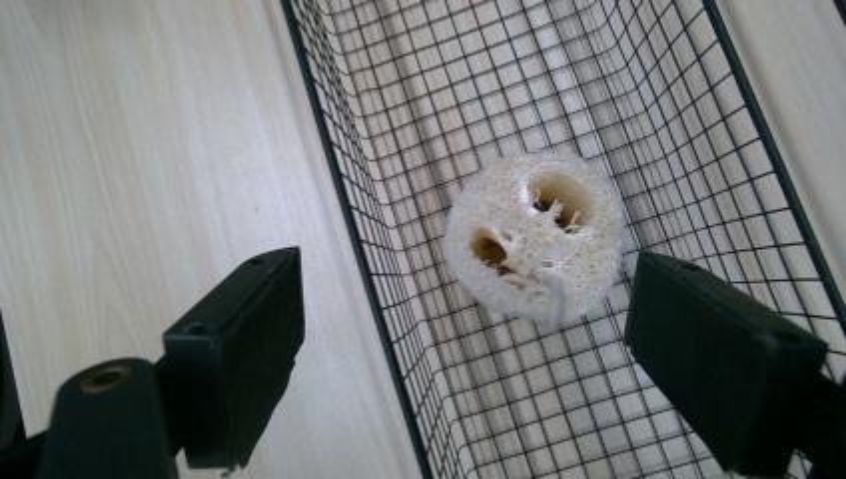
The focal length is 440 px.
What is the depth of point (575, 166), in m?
0.150
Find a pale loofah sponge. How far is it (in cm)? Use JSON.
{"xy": [535, 214], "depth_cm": 15.1}
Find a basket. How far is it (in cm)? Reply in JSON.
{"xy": [453, 84], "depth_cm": 24.0}
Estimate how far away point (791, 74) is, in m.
0.219
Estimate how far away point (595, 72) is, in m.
0.231
